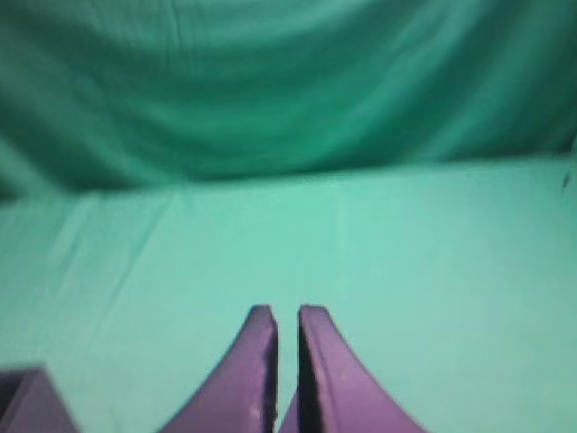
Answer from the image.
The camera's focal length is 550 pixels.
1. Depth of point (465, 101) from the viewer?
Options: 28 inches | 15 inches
28 inches
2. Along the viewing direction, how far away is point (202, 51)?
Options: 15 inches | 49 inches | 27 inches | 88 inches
27 inches
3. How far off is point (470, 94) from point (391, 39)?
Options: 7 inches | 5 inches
5 inches
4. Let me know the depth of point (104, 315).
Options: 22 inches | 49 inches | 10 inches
22 inches
